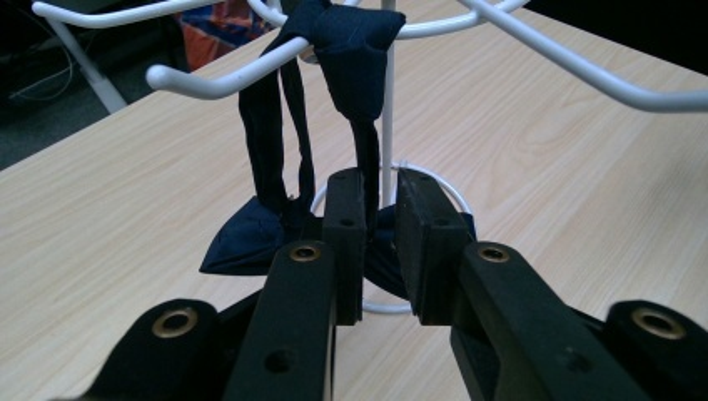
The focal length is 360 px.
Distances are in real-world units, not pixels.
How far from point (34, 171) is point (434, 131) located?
39.2 centimetres

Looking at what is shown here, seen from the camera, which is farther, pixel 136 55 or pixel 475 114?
pixel 136 55

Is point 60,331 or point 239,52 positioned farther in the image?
point 239,52

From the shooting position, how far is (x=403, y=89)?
396 millimetres

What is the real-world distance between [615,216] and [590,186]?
0.032m

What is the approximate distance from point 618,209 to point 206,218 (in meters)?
0.345

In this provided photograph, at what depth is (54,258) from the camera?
0.952 feet

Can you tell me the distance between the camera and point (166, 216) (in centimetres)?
31.0

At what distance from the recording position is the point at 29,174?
0.345 metres

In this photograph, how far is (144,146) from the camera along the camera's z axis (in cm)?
36.2

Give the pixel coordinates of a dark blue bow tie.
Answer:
(251,239)

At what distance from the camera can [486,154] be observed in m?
0.336

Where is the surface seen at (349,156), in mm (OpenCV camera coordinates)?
(-2, -41, 342)

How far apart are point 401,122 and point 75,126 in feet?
4.687

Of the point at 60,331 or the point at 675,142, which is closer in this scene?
the point at 60,331

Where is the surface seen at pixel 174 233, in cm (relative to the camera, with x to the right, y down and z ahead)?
(-14.8, 2.8, 30.0)

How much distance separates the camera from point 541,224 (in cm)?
29.1

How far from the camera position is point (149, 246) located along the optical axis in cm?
29.4
